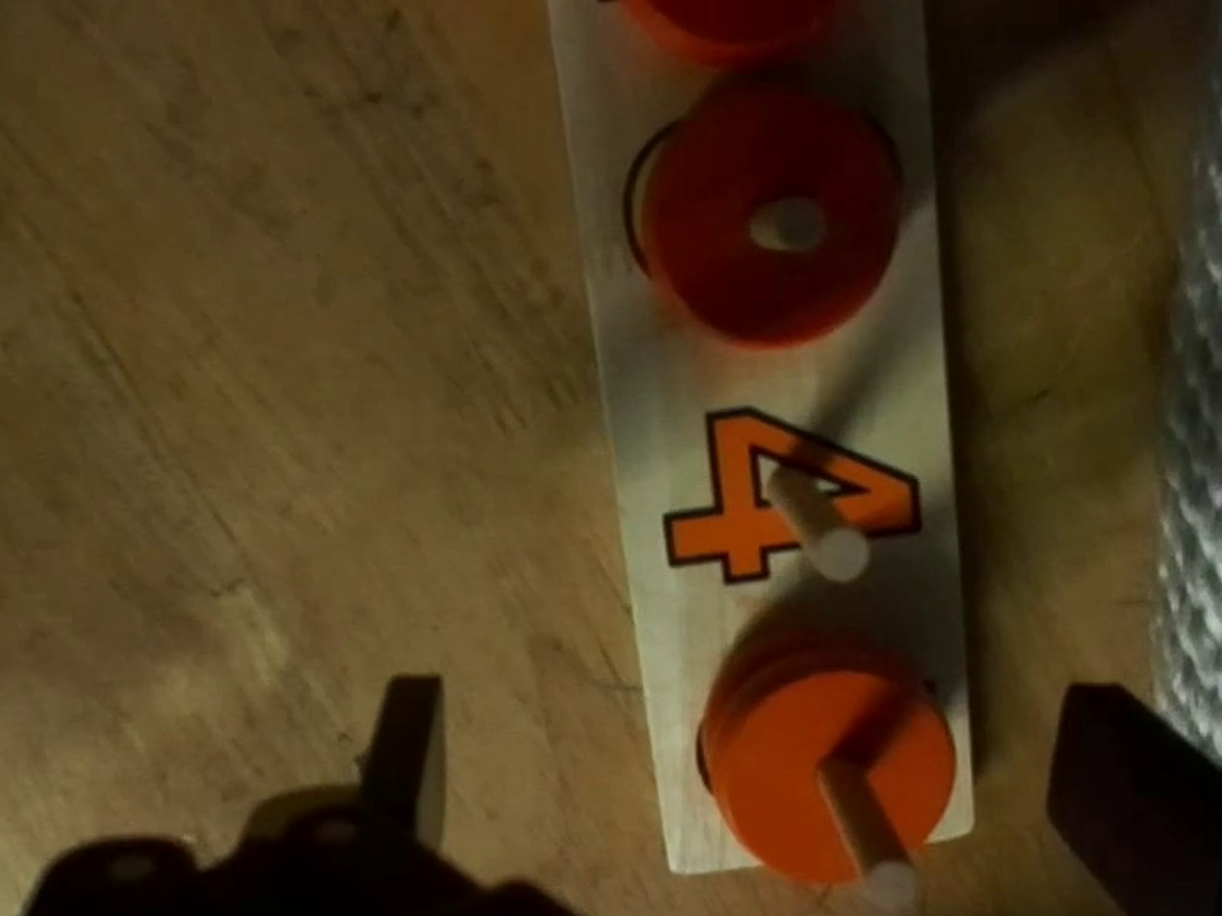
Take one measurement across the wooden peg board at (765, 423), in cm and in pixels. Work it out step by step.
True size ≈ 5.2 cm
Opposite edges: (610, 437), (946, 407)
Apparent size = √((946 − 610)² + (437 − 407)²) = 337 px
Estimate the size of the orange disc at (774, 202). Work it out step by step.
True size ≈ 3.4 cm
Opposite edges: (730, 338), (810, 96)
Apparent size = √((810 − 730)² + (338 − 96)²) = 255 px
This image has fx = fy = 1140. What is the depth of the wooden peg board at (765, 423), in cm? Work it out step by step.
Distance = focal length × true size / apparent size = 1140 × 5.2 / 337 = 17.6 cm
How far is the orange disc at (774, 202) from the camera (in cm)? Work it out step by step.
Distance = focal length × true size / apparent size = 1140 × 3.4 / 255 = 15.2 cm
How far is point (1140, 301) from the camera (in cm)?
18.3
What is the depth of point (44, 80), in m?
0.177
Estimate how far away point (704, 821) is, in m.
0.196
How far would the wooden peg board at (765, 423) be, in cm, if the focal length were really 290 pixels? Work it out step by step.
Distance = focal length × true size / apparent size = 290 × 5.2 / 337 = 4.5 cm
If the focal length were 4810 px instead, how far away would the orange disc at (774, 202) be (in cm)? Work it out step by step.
Distance = focal length × true size / apparent size = 4810 × 3.4 / 255 = 64.1 cm
